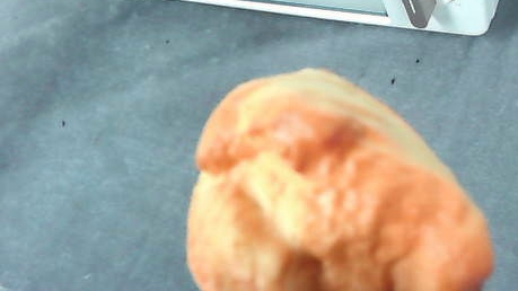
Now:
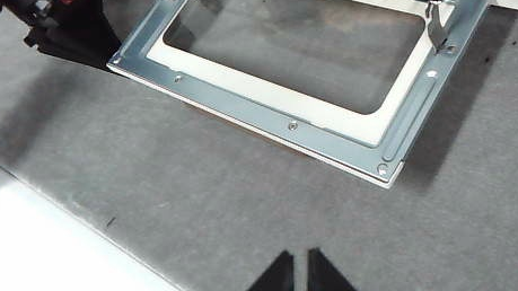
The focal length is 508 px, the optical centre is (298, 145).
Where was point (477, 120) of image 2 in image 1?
hidden
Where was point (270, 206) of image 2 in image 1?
hidden
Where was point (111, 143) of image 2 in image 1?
[27, 215]
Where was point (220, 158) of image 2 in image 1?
[140, 218]
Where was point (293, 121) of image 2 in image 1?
hidden
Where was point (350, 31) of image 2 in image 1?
[256, 63]
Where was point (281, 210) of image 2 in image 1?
hidden
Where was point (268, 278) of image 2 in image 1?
on the gripper
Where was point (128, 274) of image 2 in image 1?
out of view
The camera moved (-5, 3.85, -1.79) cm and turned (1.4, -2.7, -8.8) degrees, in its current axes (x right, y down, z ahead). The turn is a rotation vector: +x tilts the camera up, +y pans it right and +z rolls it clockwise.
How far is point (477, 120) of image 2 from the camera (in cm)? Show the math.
Same point in image 1: hidden, so can't triangulate
Depth ≈ 36.3 cm
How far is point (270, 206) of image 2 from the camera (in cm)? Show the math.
Same point in image 1: hidden, so can't triangulate
Depth ≈ 39.5 cm
